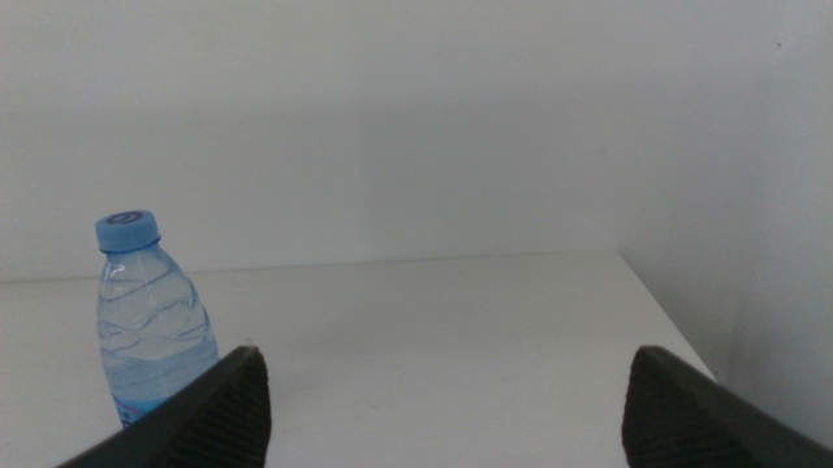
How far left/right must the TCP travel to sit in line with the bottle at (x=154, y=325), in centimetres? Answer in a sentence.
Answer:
Laterally, the bottle at (x=154, y=325) lies away from the gripper tips by 15.7 centimetres left.
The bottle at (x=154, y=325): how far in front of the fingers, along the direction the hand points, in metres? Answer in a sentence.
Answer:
Along the gripper's pointing direction, the bottle at (x=154, y=325) lies ahead of the fingertips by 0.198 metres.
